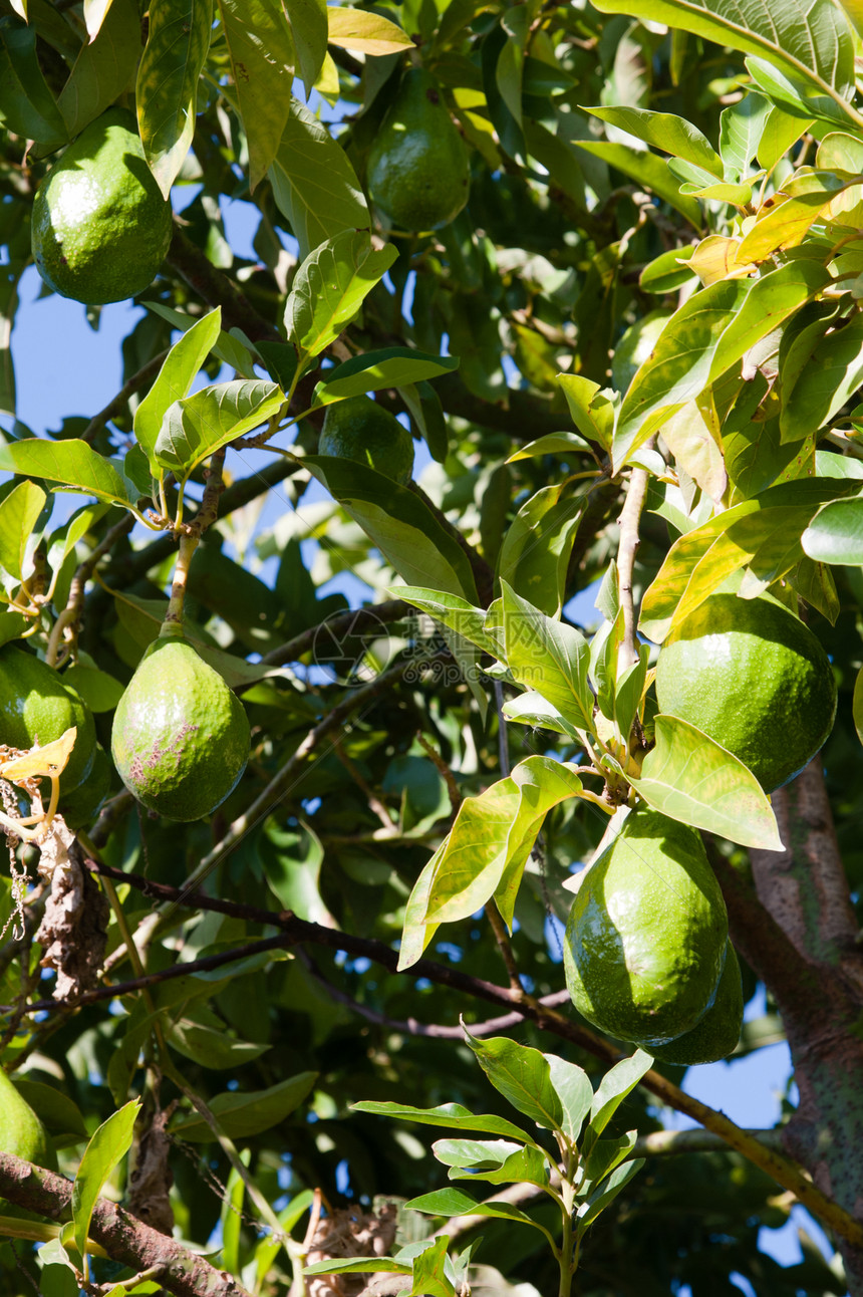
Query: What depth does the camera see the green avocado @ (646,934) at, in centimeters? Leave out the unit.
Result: 75.7
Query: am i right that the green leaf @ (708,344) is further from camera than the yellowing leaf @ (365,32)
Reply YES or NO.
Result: NO
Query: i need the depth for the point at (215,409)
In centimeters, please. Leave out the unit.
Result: 85.6
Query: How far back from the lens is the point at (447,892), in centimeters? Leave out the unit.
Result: 75.7
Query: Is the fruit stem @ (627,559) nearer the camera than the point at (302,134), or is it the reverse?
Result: fruit stem @ (627,559)
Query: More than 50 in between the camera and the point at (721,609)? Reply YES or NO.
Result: NO
